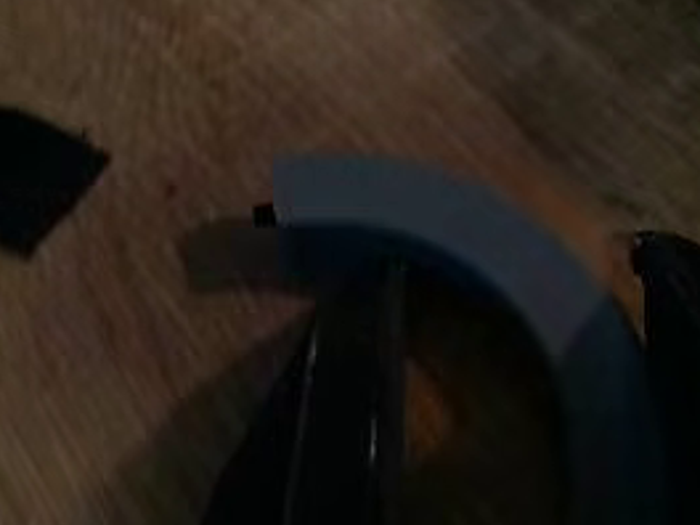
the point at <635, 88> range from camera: 14 centimeters
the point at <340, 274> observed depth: 11 centimeters
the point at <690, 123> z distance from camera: 13 centimeters
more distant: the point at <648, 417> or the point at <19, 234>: the point at <19, 234>
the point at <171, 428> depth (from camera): 11 centimeters
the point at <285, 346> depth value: 11 centimeters
